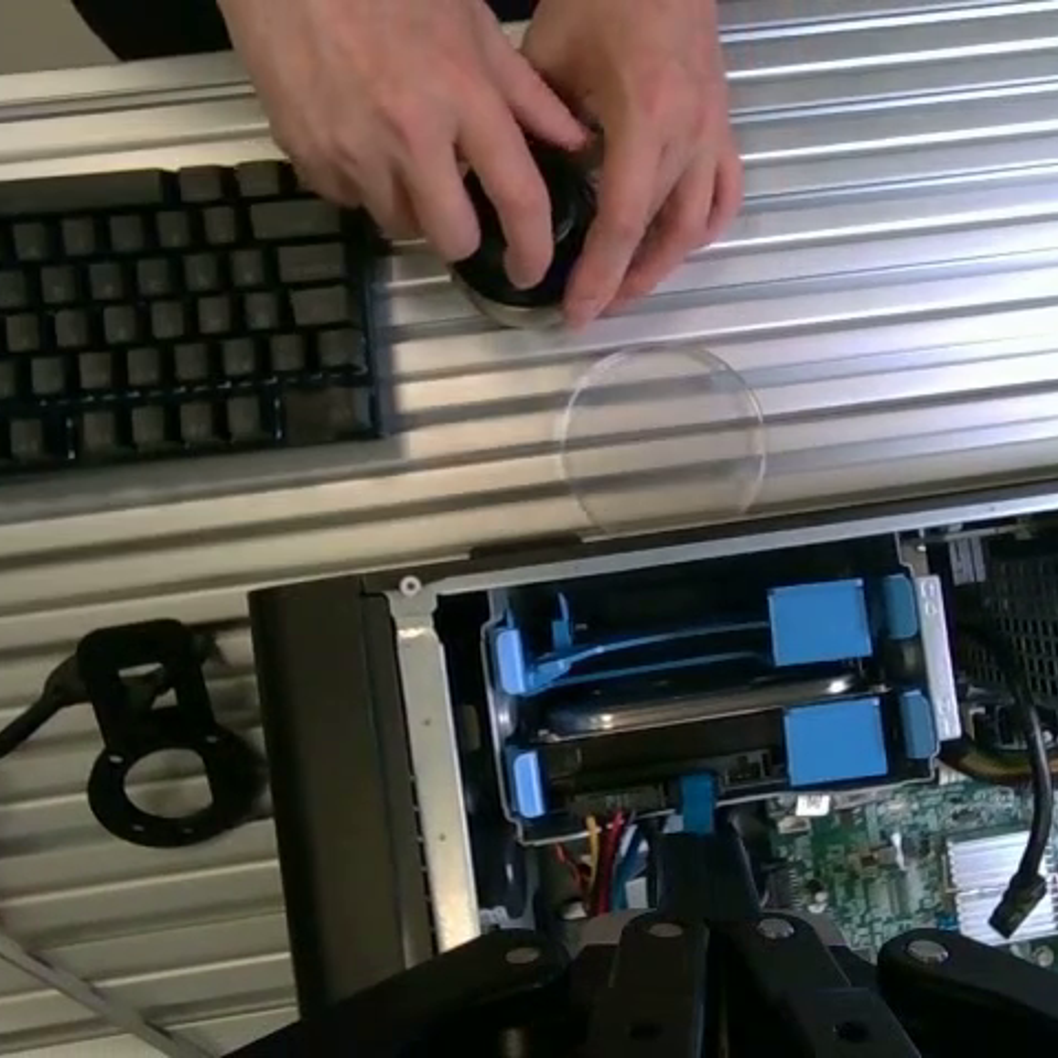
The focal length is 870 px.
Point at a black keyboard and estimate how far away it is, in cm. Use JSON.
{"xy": [126, 318], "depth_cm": 35.2}
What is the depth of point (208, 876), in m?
0.376
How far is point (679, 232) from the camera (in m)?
0.361
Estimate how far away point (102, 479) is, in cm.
37.9
